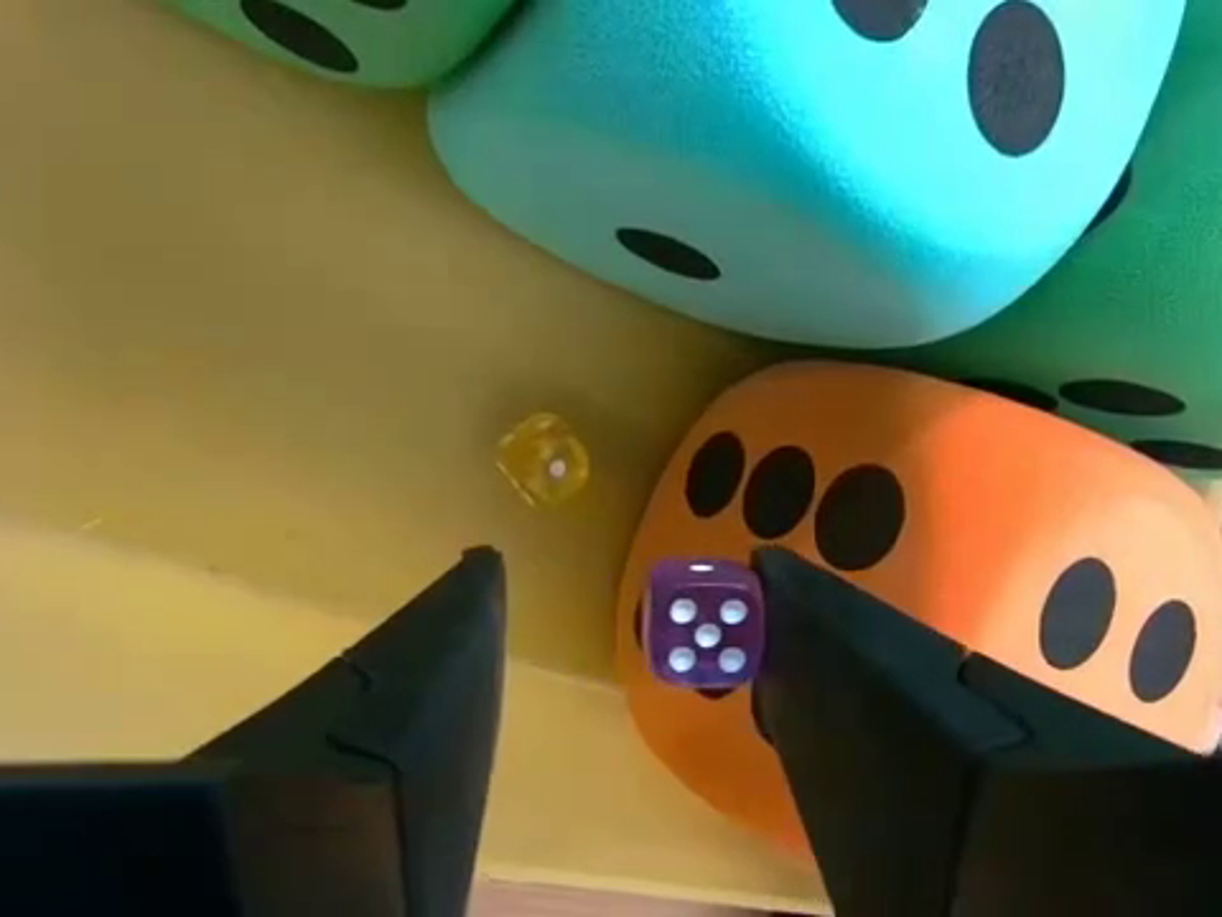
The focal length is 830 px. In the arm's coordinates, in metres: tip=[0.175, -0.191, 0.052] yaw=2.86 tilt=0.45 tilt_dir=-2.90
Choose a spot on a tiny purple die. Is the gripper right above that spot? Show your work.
Tiny purple die: at (703, 597)
Going straight down, the gripper lands at: (646, 596)
Error right in the image ≈ 0.001 m
Error up in the image ≈ 0.002 m
Image right, in the arm's axes = (cos(yaw), sin(yaw)) = (cos(2.86), sin(2.86)) = (-0.961, 0.278)
Image up, in the arm's axes = (-sin(yaw), cos(yaw)) = (-0.278, -0.961)
Move = error right × image right + error up × image up = 0.001 × (-0.961, 0.278) + 0.002 × (-0.278, -0.961) = (-0.002, -0.002) m
Target = tip + move = (0.175, -0.191) + (-0.002, -0.002) = (0.173, -0.193) m
Distance to move = √((-0.002)² + (-0.002)²) = 0.003 m
Lined up (within 0.02 m)? 0.003 < 0.02, so yes
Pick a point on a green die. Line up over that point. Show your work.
Green die: at (1195, 334)
Going straight down, the gripper lands at: (646, 596)
Error right in the image ≈ 0.077 m
Error up in the image ≈ 0.034 m
Image right, in the arm's axes = (cos(yaw), sin(yaw)) = (cos(2.86), sin(2.86)) = (-0.961, 0.278)
Image up, in the arm's axes = (-sin(yaw), cos(yaw)) = (-0.278, -0.961)
Move = error right × image right + error up × image up = 0.077 × (-0.961, 0.278) + 0.034 × (-0.278, -0.961) = (-0.083, -0.011) m
Target = tip + move = (0.175, -0.191) + (-0.083, -0.011) = (0.092, -0.202) m
Distance to move = √((-0.083)² + (-0.011)²) = 0.084 m
Lined up before moving (within 0.02 m)? 0.084 ≥ 0.02, so no
